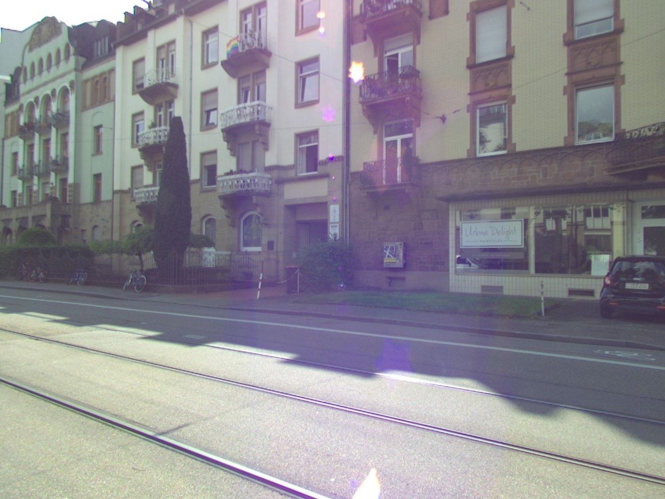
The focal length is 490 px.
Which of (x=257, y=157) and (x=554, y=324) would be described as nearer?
(x=554, y=324)

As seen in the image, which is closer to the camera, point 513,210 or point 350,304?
point 350,304

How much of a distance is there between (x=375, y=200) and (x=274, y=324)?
1066cm

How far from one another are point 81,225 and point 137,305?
926 inches

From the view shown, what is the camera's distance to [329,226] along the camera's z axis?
22372mm

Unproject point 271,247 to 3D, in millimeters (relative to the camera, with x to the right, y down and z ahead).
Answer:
(-3003, -129, 24441)

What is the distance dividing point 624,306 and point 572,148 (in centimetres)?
665

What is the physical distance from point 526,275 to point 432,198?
461 centimetres

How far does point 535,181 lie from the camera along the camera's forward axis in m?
17.2

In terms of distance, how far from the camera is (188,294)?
20.0 meters

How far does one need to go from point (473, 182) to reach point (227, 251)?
13712mm

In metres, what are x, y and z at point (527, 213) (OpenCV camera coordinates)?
(7.29, -1.30, 18.35)

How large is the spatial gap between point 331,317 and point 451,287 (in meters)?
7.25

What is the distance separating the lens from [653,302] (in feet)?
37.2

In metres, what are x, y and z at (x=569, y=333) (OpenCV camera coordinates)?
(5.07, 1.75, 10.57)

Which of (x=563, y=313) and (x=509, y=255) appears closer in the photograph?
(x=563, y=313)

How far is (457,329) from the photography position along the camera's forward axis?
37.4 feet

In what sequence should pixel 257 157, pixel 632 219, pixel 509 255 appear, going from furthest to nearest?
pixel 257 157
pixel 509 255
pixel 632 219

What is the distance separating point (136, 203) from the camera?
30.3 meters

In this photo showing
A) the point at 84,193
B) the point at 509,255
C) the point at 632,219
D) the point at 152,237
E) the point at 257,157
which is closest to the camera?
the point at 632,219

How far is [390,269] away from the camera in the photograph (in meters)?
20.5

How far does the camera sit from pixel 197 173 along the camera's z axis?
28.8 m

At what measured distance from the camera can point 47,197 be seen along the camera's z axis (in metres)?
40.6
